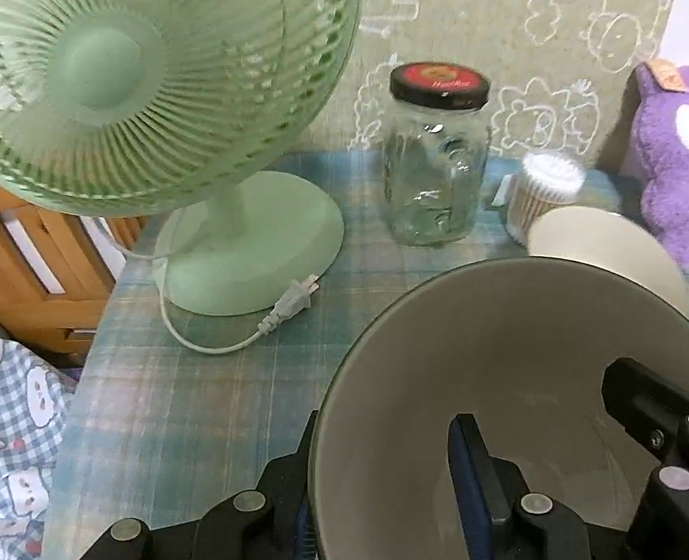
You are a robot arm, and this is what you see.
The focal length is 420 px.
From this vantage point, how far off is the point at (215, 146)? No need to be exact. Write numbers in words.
Eighteen centimetres
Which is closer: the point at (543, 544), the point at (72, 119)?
The point at (543, 544)
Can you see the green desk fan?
Yes
